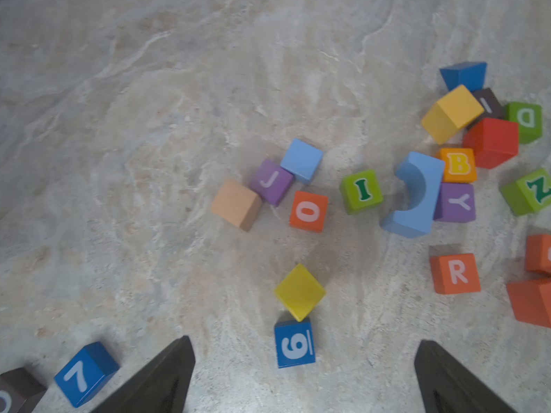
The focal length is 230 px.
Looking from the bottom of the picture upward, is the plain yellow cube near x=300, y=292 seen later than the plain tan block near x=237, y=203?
no
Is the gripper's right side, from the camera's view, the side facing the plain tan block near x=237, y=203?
no
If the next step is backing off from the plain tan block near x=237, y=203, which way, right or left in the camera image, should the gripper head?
right
